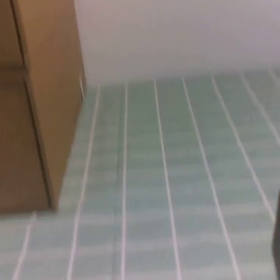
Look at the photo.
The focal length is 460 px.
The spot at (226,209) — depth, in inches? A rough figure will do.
18 inches
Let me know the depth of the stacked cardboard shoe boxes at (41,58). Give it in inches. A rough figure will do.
18 inches
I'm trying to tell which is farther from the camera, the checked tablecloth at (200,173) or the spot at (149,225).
the checked tablecloth at (200,173)
